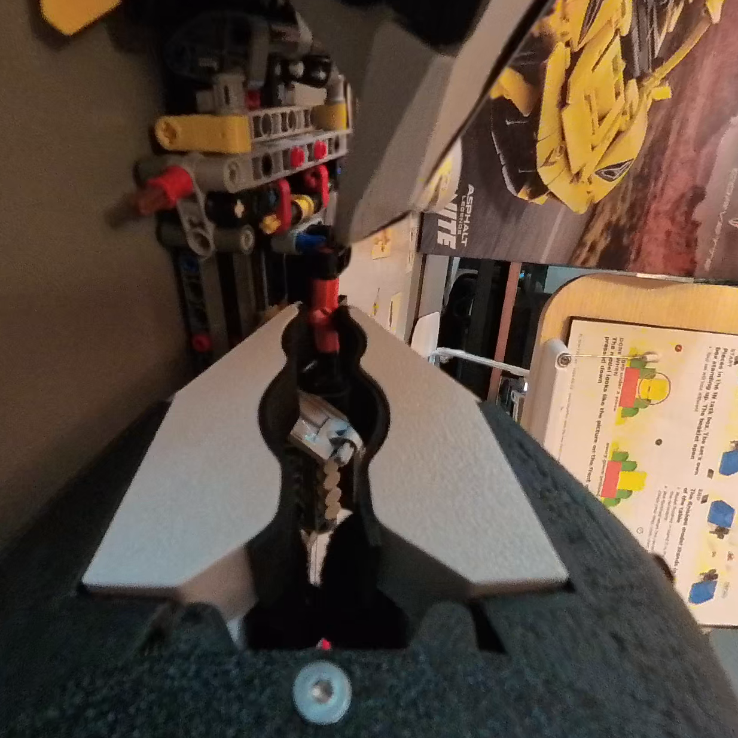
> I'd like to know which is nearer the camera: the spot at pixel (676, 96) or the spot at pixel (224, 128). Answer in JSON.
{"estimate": "spot at pixel (224, 128)"}
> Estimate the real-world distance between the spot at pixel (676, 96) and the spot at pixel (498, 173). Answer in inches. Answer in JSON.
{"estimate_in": 4.9}
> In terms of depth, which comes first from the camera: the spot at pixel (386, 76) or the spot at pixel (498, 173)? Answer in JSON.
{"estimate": "spot at pixel (386, 76)"}
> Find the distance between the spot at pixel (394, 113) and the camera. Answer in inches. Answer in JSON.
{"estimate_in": 3.6}
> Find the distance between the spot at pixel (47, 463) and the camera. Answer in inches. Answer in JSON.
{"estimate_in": 4.0}
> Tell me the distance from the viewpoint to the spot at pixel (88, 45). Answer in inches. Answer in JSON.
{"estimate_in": 3.7}
